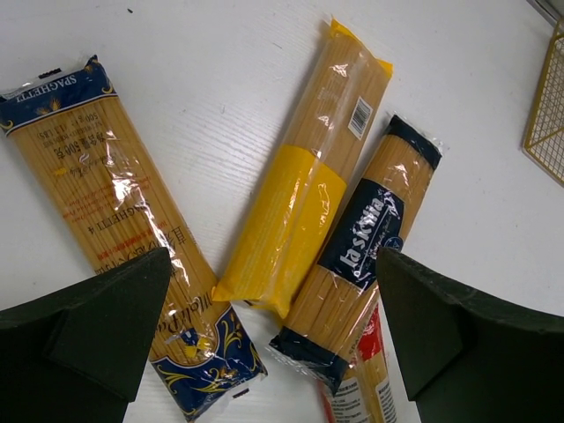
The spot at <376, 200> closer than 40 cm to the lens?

Yes.

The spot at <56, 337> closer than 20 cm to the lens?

Yes.

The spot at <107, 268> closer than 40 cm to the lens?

Yes.

